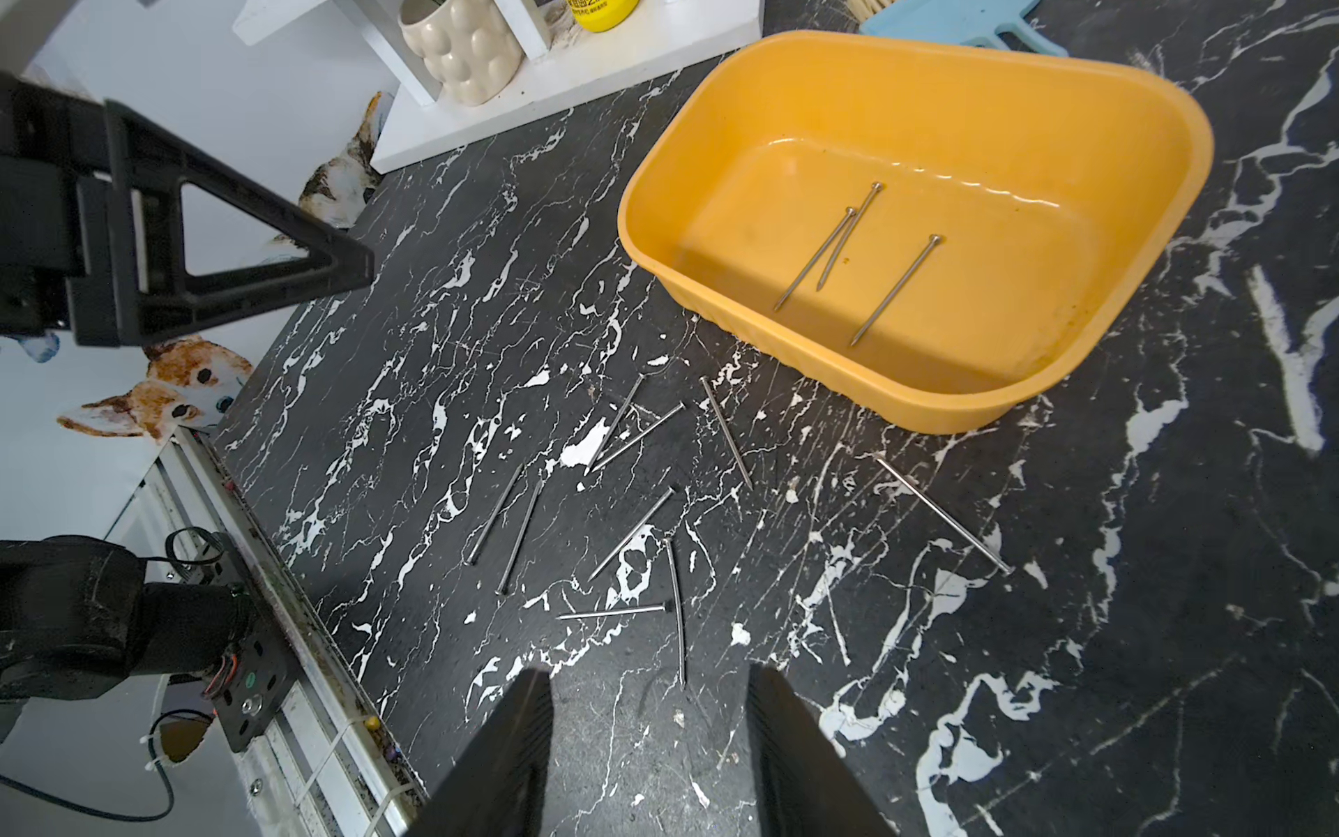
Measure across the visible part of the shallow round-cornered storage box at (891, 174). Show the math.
Physical size ≈ 24.9 cm
Endpoints: (712, 73), (1123, 305)
Size in the image = sqrt((1123 - 712)^2 + (305 - 73)^2) = 472 px
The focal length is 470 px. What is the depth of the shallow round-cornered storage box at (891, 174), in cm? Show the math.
Depth = focal length * physical size / size in the image = 470 * 24.9 / 472 = 24.8 cm
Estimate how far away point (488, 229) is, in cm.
46.0
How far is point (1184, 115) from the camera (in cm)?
18.1
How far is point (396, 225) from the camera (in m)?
0.536
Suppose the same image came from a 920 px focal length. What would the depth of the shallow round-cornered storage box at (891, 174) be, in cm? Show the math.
Depth = focal length * physical size / size in the image = 920 * 24.9 / 472 = 48.5 cm
